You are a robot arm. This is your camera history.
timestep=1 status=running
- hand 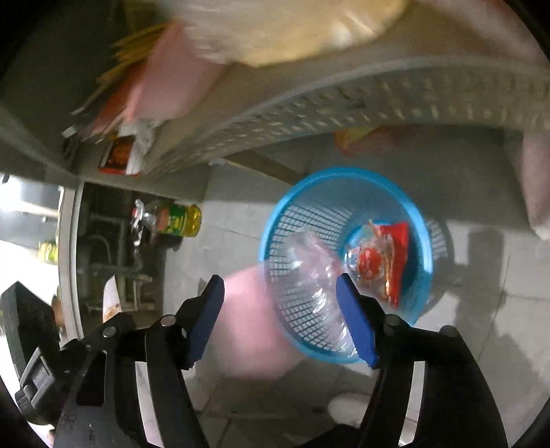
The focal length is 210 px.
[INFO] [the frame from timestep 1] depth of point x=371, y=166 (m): 0.447
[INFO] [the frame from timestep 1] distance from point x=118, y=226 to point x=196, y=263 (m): 0.667
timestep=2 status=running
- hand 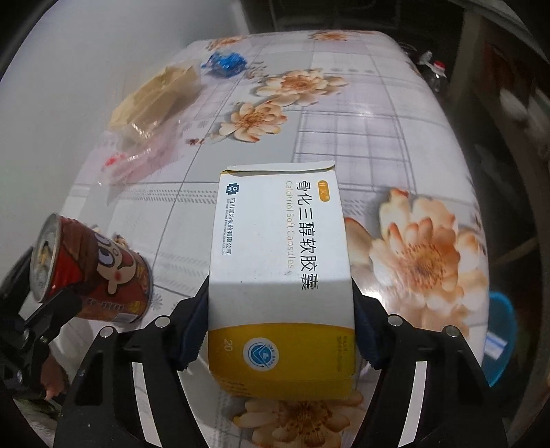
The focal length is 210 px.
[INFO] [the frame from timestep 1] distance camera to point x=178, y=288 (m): 1.128
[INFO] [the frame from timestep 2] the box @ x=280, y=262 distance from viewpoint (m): 0.092
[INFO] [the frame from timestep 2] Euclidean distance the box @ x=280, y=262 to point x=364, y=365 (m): 0.086
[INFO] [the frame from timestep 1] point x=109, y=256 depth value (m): 1.043
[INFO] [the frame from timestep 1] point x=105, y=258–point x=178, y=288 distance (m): 0.573
